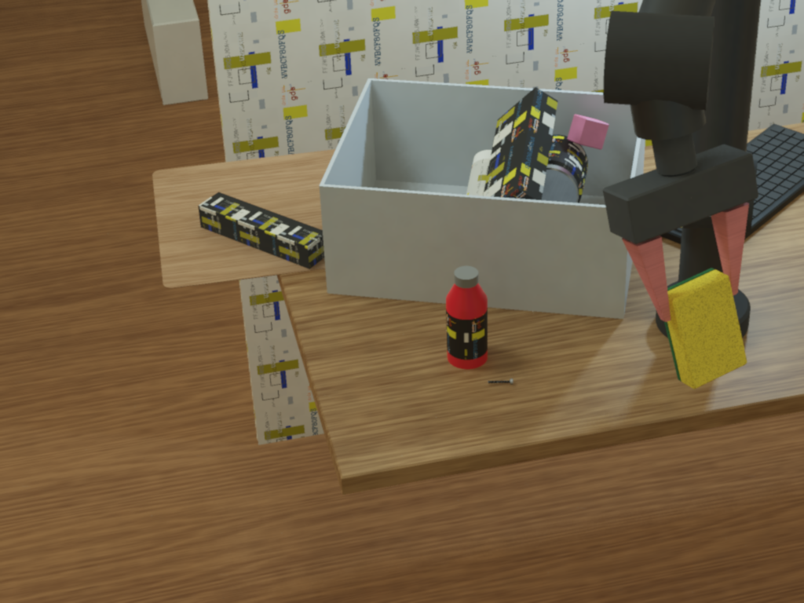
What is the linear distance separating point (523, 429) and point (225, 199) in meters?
0.628

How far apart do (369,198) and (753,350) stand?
1.733 ft

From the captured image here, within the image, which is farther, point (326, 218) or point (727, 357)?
point (326, 218)

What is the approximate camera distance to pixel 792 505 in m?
2.939

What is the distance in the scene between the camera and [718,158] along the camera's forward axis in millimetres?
1645

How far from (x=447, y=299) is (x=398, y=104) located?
439 millimetres

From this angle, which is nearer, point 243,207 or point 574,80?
point 243,207

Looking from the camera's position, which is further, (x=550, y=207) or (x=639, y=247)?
(x=550, y=207)

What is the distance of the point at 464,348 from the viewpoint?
2.051 meters

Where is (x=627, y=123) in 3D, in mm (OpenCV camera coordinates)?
(319, -251, 2310)

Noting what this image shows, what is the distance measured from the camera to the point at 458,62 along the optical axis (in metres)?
2.758

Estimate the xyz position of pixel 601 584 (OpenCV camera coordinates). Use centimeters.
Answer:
(34.2, 48.4, 279.5)

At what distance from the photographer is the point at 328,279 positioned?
220.2 centimetres

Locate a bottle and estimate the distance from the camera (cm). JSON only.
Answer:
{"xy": [466, 320], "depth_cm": 202.6}

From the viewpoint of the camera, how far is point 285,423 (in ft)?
10.212

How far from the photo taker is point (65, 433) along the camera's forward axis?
3.175 meters

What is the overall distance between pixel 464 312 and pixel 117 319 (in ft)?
5.288

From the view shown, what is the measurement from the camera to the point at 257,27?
2639mm
